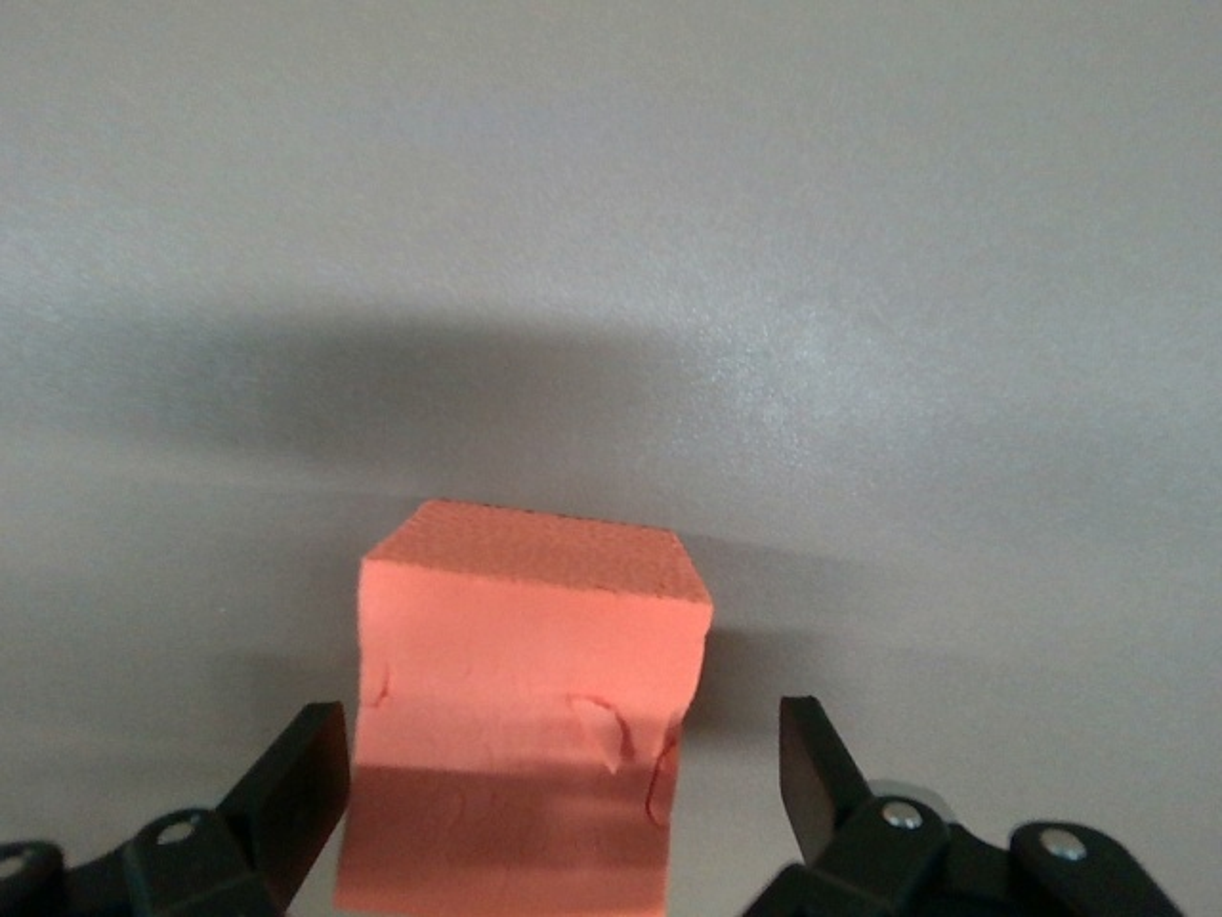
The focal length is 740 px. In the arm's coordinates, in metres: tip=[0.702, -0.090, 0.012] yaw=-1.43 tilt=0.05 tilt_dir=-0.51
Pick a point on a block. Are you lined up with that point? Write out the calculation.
Block: at (520, 726)
Spot straight below the gripper: (567, 730)
Offset right in the picture: about -0.007 m
Offset up in the picture: about 0.016 m
Picture right, in the arm's axes = (cos(yaw), sin(yaw)) = (cos(-1.43), sin(-1.43)) = (0.140, -0.990)
Picture up, in the arm's axes = (-sin(yaw), cos(yaw)) = (0.990, 0.140)
Move = offset right * picture right + offset up * picture up = -0.007 * (0.140, -0.990) + 0.016 * (0.990, 0.140) = (0.015, 0.009) m
Goal = tip + move = (0.702, -0.090) + (0.015, 0.009) = (0.717, -0.081) m
Length of the move = sqrt(0.015^2 + 0.009^2) = 0.017 m
Lined up (within 0.02 m)? 0.017 < 0.02, so yes
